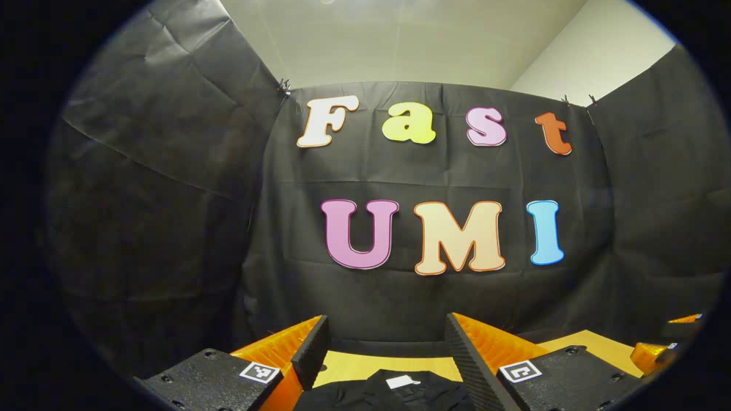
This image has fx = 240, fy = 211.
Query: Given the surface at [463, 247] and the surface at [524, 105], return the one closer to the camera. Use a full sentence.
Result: When the surface at [463, 247] and the surface at [524, 105] are compared by distance to the camera, the closer is the surface at [463, 247].
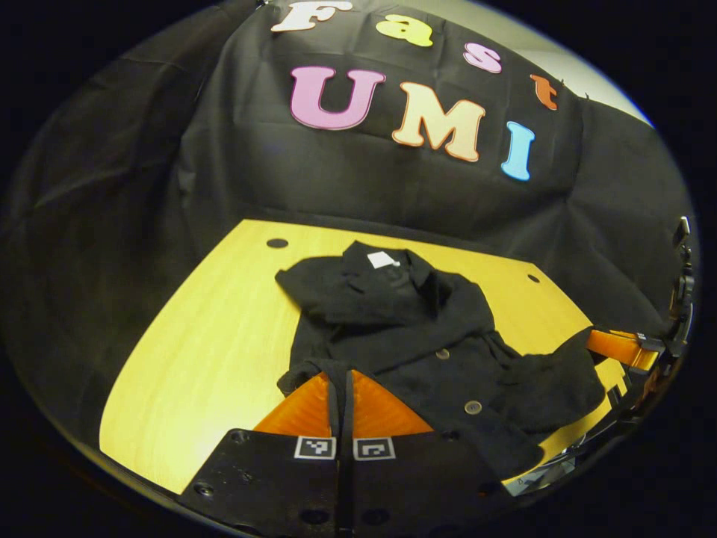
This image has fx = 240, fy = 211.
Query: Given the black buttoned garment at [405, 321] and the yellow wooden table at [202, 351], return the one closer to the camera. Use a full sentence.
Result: When the black buttoned garment at [405, 321] and the yellow wooden table at [202, 351] are compared by distance to the camera, the closer is the yellow wooden table.
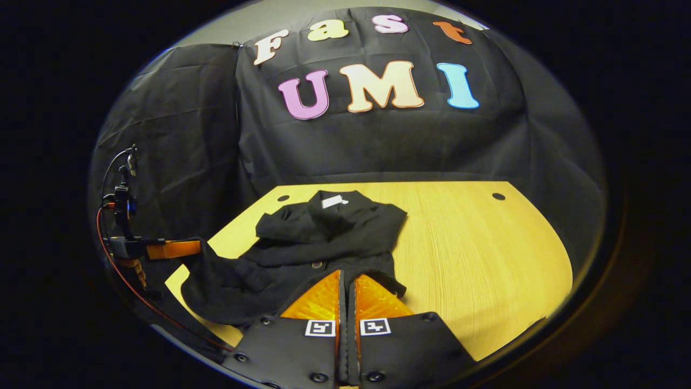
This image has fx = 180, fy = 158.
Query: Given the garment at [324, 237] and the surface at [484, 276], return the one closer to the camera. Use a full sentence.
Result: When the garment at [324, 237] and the surface at [484, 276] are compared by distance to the camera, the closer is the surface at [484, 276].
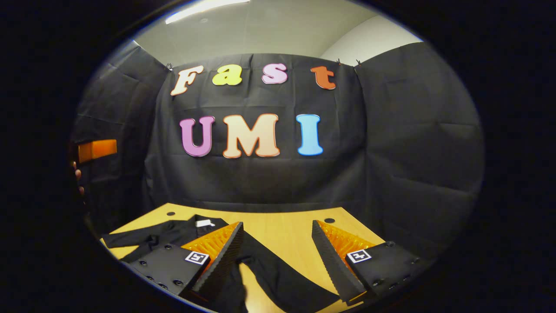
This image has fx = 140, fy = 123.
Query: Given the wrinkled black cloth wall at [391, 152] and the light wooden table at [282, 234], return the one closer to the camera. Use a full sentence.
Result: When the wrinkled black cloth wall at [391, 152] and the light wooden table at [282, 234] are compared by distance to the camera, the closer is the light wooden table.
